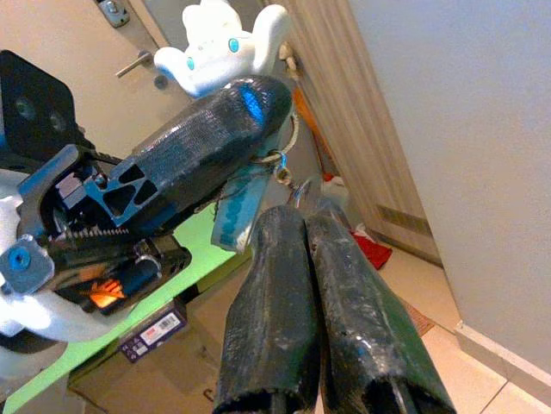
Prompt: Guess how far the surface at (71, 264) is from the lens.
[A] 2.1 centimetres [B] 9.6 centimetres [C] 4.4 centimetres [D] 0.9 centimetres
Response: [B]

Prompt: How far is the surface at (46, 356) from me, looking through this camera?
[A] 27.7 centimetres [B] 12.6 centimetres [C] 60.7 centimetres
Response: [B]

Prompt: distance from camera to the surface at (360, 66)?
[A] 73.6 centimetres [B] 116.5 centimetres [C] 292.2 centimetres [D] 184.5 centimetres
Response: [A]

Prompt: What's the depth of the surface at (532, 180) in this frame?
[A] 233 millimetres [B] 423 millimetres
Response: [B]

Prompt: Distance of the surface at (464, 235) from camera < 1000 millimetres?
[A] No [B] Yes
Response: [B]

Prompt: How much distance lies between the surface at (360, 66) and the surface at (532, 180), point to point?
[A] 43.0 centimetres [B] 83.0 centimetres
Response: [A]

